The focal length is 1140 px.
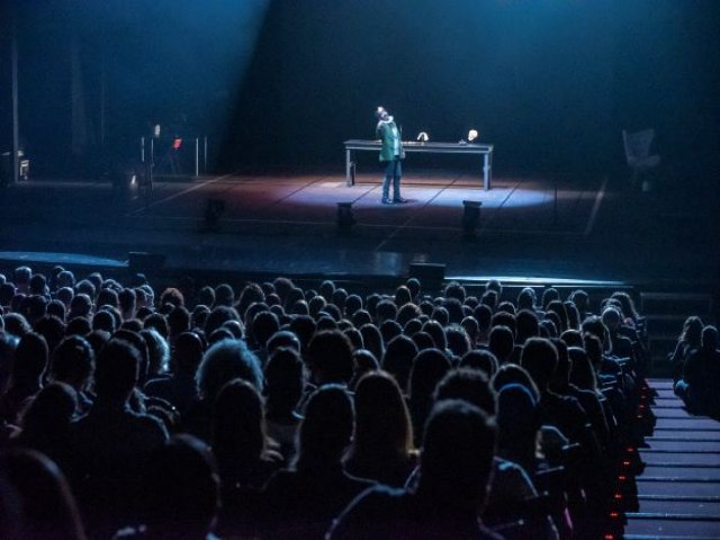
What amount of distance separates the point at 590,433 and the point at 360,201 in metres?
14.3

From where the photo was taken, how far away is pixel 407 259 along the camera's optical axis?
14.4m

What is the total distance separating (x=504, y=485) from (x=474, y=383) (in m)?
0.37

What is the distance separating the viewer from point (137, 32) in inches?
981

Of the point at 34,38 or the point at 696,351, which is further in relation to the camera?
the point at 34,38

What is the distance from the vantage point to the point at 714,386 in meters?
8.48

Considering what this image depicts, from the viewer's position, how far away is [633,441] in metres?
7.25

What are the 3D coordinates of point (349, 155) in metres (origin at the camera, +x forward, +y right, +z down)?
(20.95, -0.20, -2.09)

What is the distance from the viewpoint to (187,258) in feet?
47.9

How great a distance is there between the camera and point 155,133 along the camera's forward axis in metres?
22.6

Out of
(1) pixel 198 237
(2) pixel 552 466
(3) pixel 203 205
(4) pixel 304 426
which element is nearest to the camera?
(4) pixel 304 426

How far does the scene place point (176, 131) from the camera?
2384cm

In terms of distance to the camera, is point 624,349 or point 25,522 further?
point 624,349

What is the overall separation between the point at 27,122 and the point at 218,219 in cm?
938

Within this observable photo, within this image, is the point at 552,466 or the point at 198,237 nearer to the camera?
the point at 552,466

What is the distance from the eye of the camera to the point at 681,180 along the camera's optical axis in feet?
71.6

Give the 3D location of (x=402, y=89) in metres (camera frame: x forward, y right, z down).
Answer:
(25.88, 0.96, -4.09)

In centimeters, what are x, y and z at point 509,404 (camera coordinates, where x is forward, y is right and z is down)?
(431, 56, 51)

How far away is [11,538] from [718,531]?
447 cm

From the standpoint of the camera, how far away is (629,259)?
14.6 m

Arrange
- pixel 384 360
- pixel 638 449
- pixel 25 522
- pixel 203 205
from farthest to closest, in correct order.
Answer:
pixel 203 205 > pixel 638 449 > pixel 384 360 > pixel 25 522

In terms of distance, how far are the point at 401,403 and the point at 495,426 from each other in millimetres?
764

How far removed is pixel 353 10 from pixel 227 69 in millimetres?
3149
